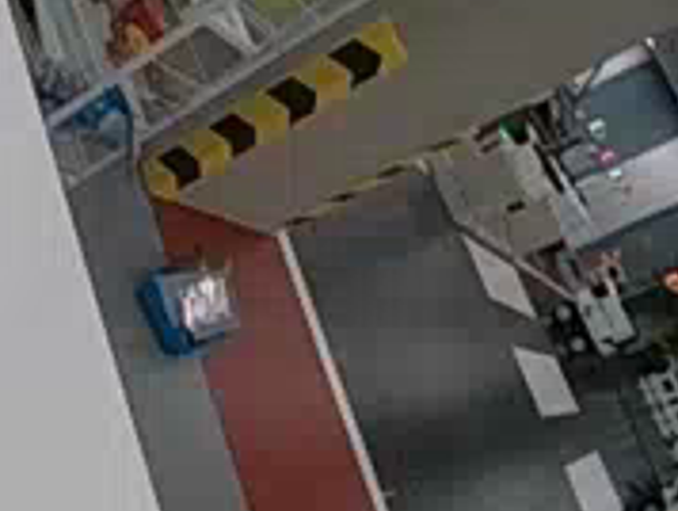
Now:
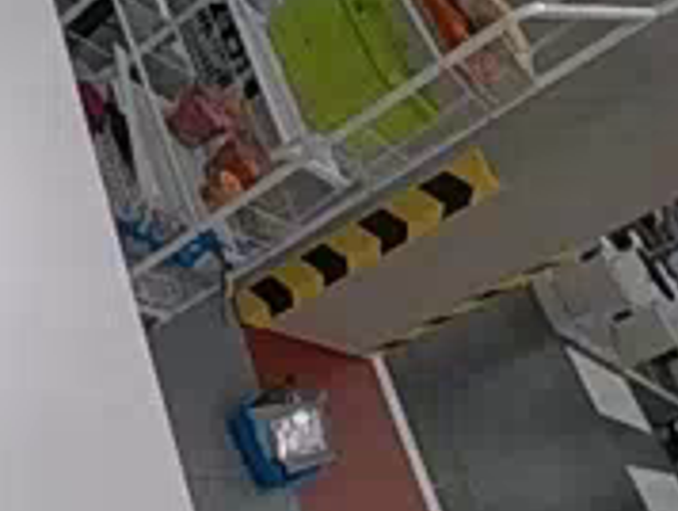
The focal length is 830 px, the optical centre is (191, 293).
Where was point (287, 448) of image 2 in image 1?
[193, 315]
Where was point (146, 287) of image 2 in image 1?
[51, 151]
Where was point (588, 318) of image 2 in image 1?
[485, 210]
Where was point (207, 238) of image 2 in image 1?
[113, 95]
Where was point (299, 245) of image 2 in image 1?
[206, 110]
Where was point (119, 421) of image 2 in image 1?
[14, 191]
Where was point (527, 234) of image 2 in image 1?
[432, 109]
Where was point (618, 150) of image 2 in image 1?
[523, 24]
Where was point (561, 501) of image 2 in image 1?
[451, 377]
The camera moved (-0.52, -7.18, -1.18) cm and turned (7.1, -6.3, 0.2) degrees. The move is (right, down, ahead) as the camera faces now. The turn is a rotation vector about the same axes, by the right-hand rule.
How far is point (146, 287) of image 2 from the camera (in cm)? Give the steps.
In image 1: (51, 151)
Lens distortion: small
Without the rotation = (51, 151) rotated by (-7.1, 6.3, -0.2) degrees = (145, 257)
Disparity in y = 257 - 287 = -30 px
Pixels from centre = 257 - 293 = -36 px
Depth = (focal length × move down - pixels from centre × move ahead) / disparity = (830 × (-7.18) - (-36) × (-1.18)) / (-30) = (-5959.4 - 42.48) / (-30) = -6001.88 / (-30) = 200.1 cm
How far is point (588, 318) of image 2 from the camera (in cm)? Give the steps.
In image 1: (485, 210)
Lens distortion: small
Without the rotation = (485, 210) rotated by (-7.1, 6.3, -0.2) degrees = (591, 311)
Disparity in y = 311 - 318 = -7 px, too small to triangulate
Depth ≈ 648.1 cm
